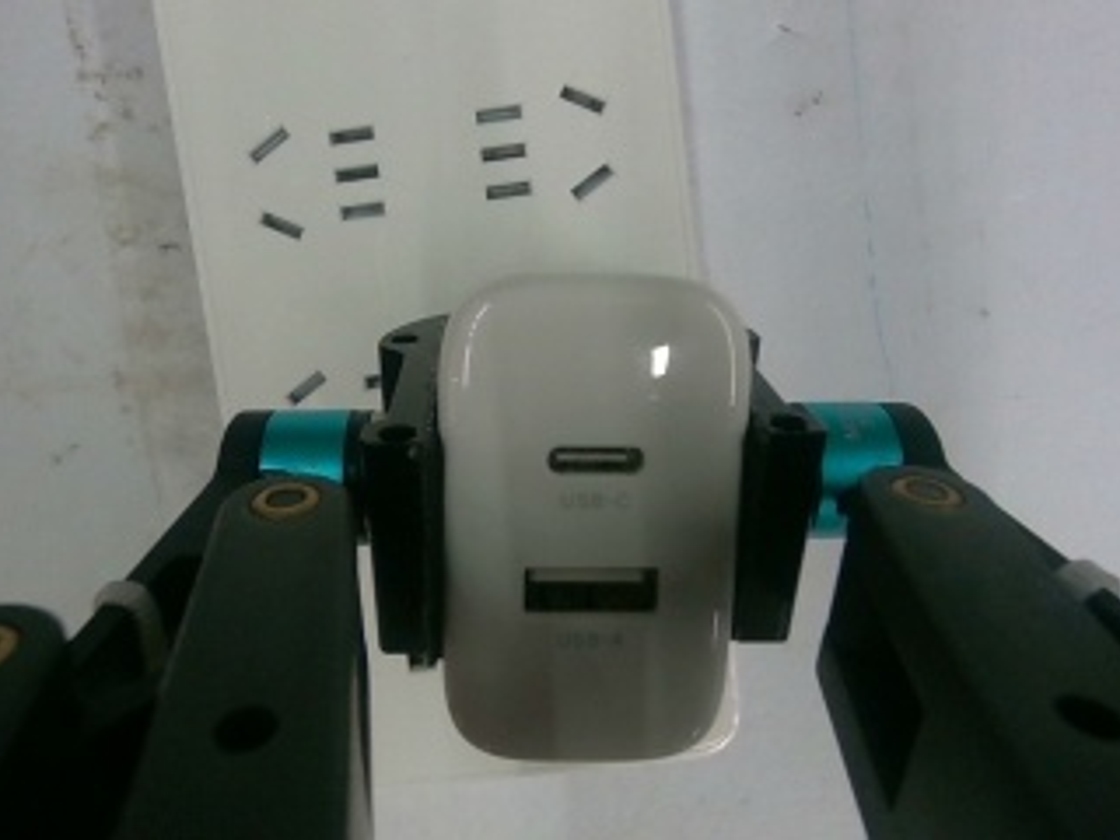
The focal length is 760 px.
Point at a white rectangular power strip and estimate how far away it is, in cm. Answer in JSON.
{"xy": [435, 173], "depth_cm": 12.9}
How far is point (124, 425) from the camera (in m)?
0.17
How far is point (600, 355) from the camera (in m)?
0.09
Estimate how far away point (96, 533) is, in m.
0.17
